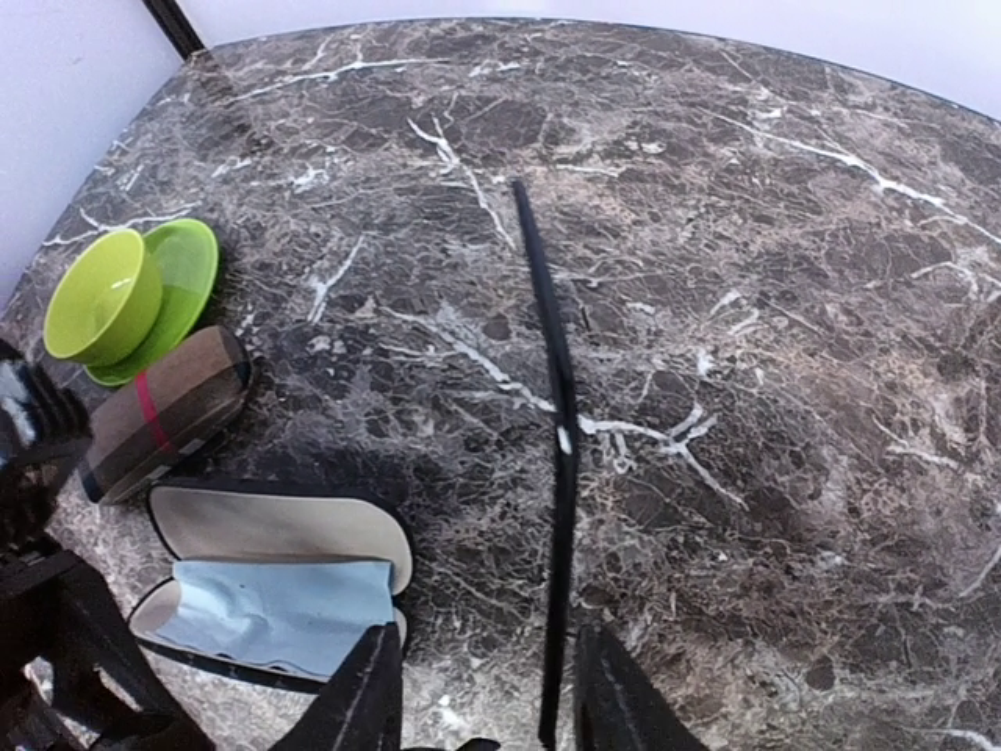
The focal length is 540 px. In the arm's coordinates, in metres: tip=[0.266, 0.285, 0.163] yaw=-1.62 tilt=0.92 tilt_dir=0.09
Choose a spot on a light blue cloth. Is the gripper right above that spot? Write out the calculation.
Light blue cloth: pixel (293, 617)
Where the gripper would land: (550, 632)
Error right in the picture ≈ -0.127 m
Error up in the picture ≈ 0.003 m
Picture right, in the arm's axes = (cos(yaw), sin(yaw)) = (cos(-1.62), sin(-1.62)) = (-0.049, -0.999)
Picture up, in the arm's axes = (-sin(yaw), cos(yaw)) = (0.999, -0.049)
Move = error right × picture right + error up × picture up = -0.127 × (-0.049, -0.999) + 0.003 × (0.999, -0.049) = (0.009, 0.127) m
New position = tip + move = (0.266, 0.285) + (0.009, 0.127) = (0.275, 0.412) m
Length of the move = √(0.009² + 0.127²) = 0.127 m
Lined up (within 0.02 m)? 0.127 ≥ 0.02, so no
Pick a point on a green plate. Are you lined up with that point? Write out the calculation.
Green plate: pixel (182, 246)
Where the gripper would land: (550, 632)
Error right in the picture ≈ -0.274 m
Error up in the picture ≈ 0.265 m
Picture right, in the arm's axes = (cos(yaw), sin(yaw)) = (cos(-1.62), sin(-1.62)) = (-0.049, -0.999)
Picture up, in the arm's axes = (-sin(yaw), cos(yaw)) = (0.999, -0.049)
Move = error right × picture right + error up × picture up = -0.274 × (-0.049, -0.999) + 0.265 × (0.999, -0.049) = (0.278, 0.261) m
New position = tip + move = (0.266, 0.285) + (0.278, 0.261) = (0.544, 0.546) m
Length of the move = √(0.278² + 0.261²) = 0.381 m
Lined up (within 0.02 m)? 0.381 ≥ 0.02, so no
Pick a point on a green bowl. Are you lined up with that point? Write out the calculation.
Green bowl: pixel (105, 301)
Where the gripper would land: (550, 632)
Error right in the picture ≈ -0.342 m
Error up in the picture ≈ 0.220 m
Picture right, in the arm's axes = (cos(yaw), sin(yaw)) = (cos(-1.62), sin(-1.62)) = (-0.049, -0.999)
Picture up, in the arm's axes = (-sin(yaw), cos(yaw)) = (0.999, -0.049)
Move = error right × picture right + error up × picture up = -0.342 × (-0.049, -0.999) + 0.220 × (0.999, -0.049) = (0.237, 0.331) m
New position = tip + move = (0.266, 0.285) + (0.237, 0.331) = (0.503, 0.616) m
Length of the move = √(0.237² + 0.331²) = 0.407 m
Lined up (within 0.02 m)? 0.407 ≥ 0.02, so no
